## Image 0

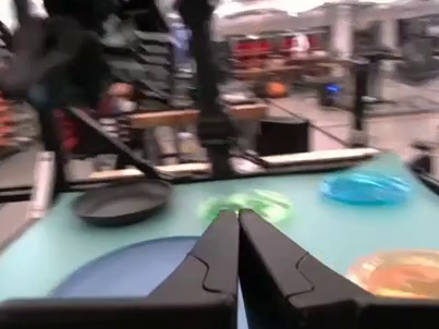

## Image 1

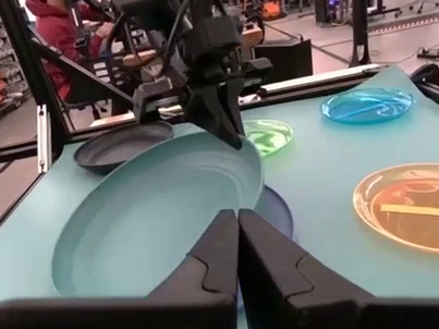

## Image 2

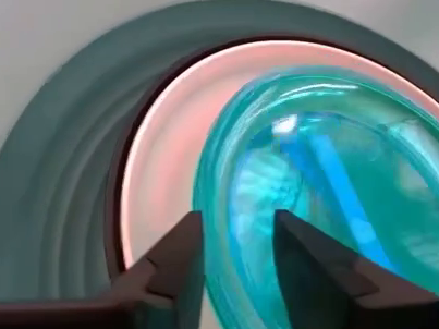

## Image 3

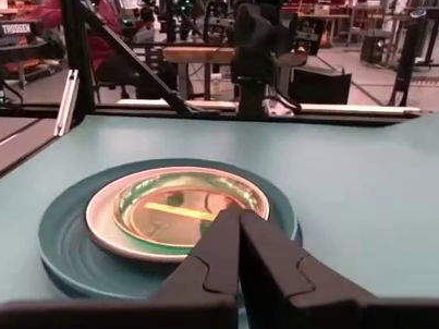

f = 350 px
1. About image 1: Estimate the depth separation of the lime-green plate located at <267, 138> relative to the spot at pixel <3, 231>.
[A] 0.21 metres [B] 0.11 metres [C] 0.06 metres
[B] 0.11 metres
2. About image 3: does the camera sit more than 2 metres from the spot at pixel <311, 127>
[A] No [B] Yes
[A] No
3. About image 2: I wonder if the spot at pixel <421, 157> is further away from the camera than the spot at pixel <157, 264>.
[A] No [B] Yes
[B] Yes
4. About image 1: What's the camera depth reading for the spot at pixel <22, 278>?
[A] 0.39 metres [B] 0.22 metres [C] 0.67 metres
[A] 0.39 metres
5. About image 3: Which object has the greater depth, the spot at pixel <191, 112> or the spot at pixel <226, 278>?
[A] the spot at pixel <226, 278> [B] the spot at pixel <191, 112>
[B] the spot at pixel <191, 112>
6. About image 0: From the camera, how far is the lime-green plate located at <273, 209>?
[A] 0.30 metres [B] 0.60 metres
[B] 0.60 metres
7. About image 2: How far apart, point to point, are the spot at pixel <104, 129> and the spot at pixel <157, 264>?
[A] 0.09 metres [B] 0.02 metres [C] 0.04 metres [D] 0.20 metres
[A] 0.09 metres
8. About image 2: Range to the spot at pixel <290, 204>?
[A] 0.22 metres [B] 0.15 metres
[B] 0.15 metres
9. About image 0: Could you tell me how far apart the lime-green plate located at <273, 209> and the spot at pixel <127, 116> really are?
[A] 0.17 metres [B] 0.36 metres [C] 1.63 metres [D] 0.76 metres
[C] 1.63 metres
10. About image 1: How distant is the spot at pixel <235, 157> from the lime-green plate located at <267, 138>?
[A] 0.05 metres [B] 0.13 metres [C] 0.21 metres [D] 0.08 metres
[C] 0.21 metres
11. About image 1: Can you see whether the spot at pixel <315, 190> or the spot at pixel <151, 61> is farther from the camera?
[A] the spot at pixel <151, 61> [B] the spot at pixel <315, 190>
[A] the spot at pixel <151, 61>
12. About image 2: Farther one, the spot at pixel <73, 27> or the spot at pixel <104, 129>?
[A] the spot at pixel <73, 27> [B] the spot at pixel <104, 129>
[A] the spot at pixel <73, 27>
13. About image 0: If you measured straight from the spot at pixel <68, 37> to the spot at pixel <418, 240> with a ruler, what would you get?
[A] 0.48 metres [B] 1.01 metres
[A] 0.48 metres
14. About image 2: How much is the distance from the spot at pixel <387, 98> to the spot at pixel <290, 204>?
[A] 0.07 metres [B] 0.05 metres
[A] 0.07 metres
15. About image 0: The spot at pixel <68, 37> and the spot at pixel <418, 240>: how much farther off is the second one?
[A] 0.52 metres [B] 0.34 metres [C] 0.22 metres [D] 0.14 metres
[C] 0.22 metres
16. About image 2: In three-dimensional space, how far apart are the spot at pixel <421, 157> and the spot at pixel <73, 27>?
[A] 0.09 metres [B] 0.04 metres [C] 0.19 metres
[C] 0.19 metres
